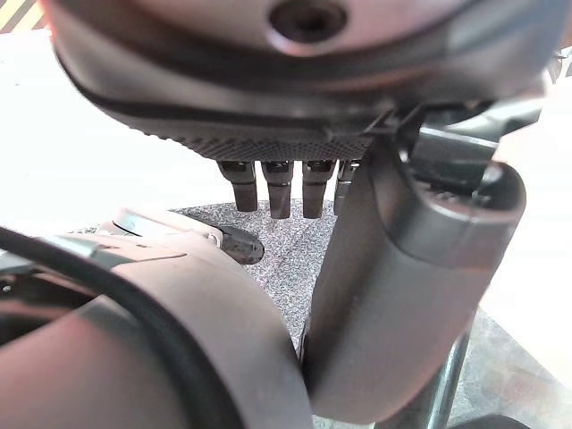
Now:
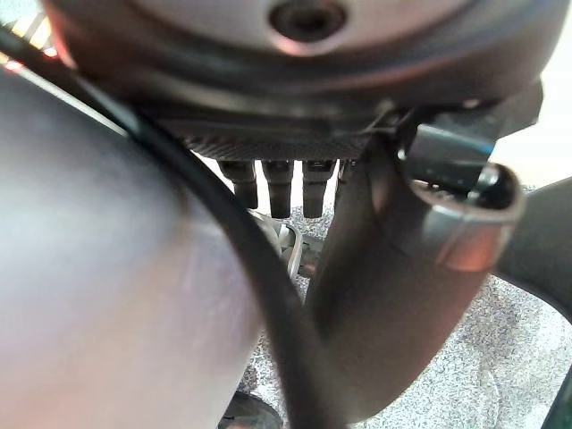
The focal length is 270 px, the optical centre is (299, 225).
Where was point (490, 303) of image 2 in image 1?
hidden
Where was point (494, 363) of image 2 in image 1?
hidden
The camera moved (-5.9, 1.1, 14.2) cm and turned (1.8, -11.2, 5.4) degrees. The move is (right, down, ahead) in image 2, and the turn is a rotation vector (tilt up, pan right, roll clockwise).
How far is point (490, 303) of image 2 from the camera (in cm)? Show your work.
Match in image 1: hidden, so can't triangulate
Depth by eye: about 51.8 cm
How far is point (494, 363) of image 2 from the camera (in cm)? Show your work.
Match in image 1: hidden, so can't triangulate
Depth by eye: about 51.2 cm
